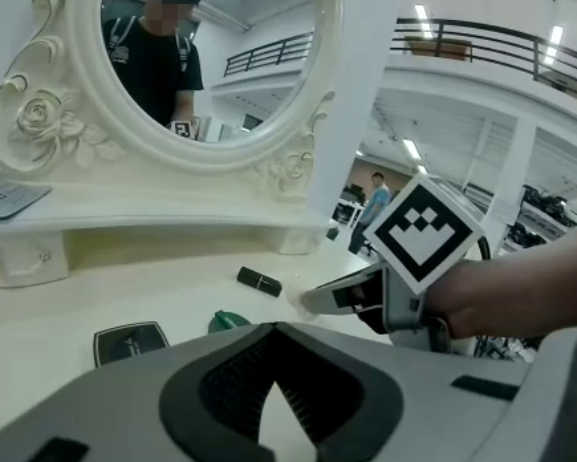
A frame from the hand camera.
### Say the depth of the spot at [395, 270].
around 14.0 cm

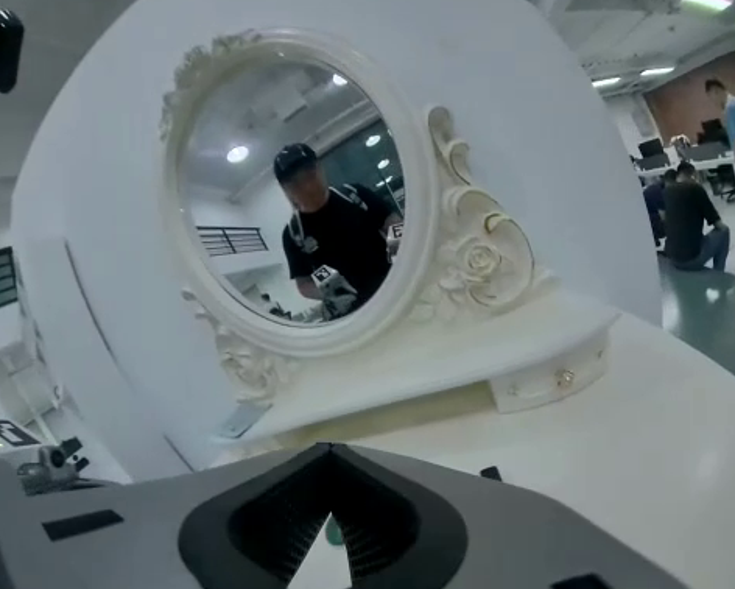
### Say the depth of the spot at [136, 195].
around 50.2 cm

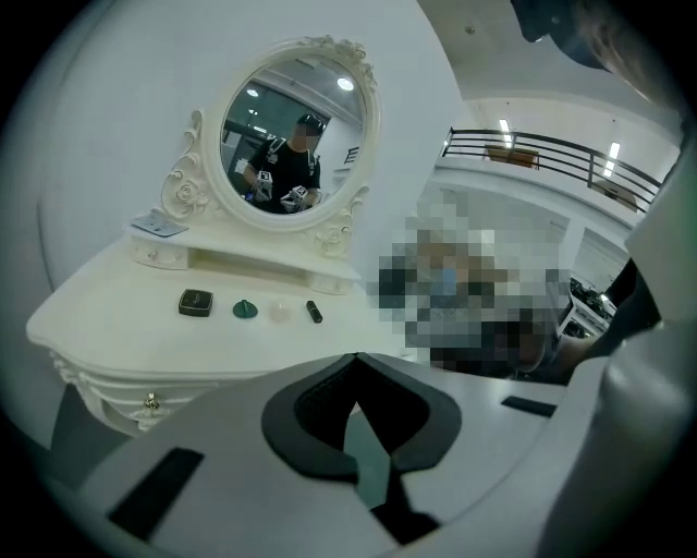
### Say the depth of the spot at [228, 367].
around 21.3 cm

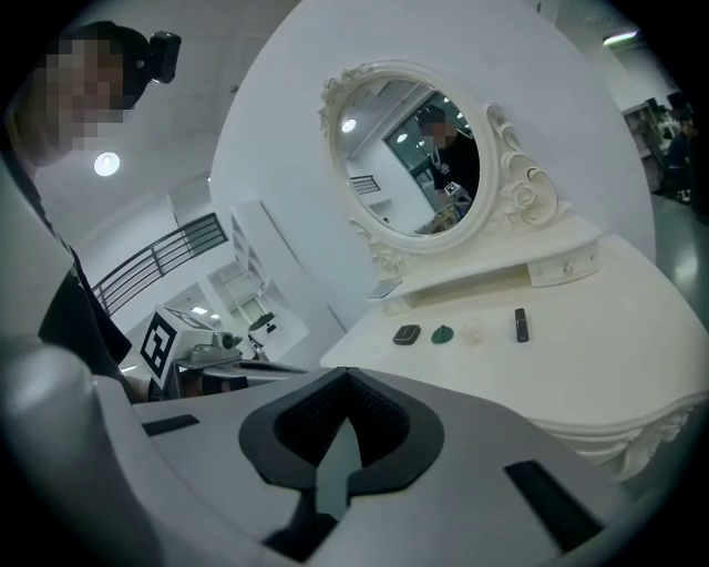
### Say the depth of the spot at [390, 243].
around 61.3 cm

